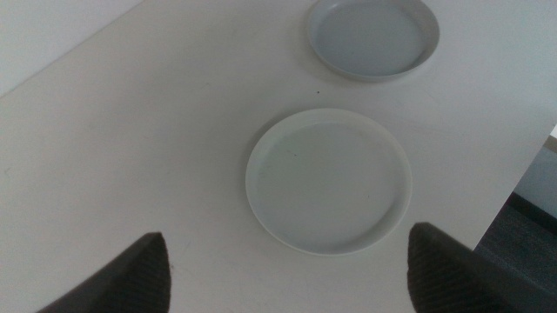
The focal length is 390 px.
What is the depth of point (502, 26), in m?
0.599
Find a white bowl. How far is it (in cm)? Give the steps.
Location: (330, 179)
Edge pixels: (245, 182), (412, 182)
Size in pixels = 412 - 245 = 167 px
Real size ≈ 19.3 cm
Depth = focal length · real size / size in pixels = 390 · 19.3 / 167 = 45.1 cm
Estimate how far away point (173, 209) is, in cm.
47.2
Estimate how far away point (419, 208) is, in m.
0.454
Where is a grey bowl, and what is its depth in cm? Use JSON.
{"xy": [373, 36], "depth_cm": 60.7}
